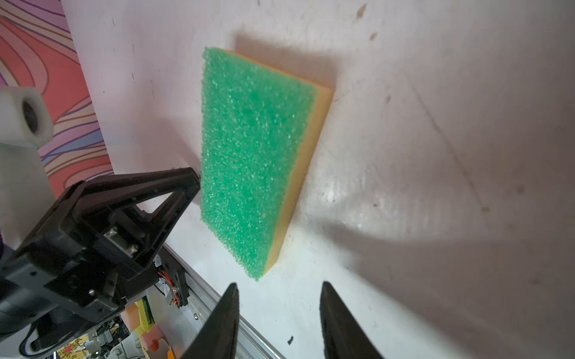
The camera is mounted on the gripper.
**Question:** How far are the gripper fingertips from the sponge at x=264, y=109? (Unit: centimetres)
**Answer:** About 8.0 centimetres.

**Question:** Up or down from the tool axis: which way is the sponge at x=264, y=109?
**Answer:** Up.

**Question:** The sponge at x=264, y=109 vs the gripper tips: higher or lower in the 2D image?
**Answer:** Higher.

